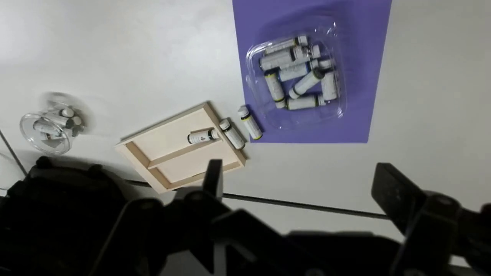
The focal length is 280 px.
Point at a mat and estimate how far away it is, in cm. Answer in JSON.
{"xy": [353, 128], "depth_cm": 60.2}
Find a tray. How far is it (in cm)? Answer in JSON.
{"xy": [195, 165], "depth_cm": 73.7}
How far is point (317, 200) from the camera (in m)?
0.752
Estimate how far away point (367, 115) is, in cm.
57.9
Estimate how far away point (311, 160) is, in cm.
67.4
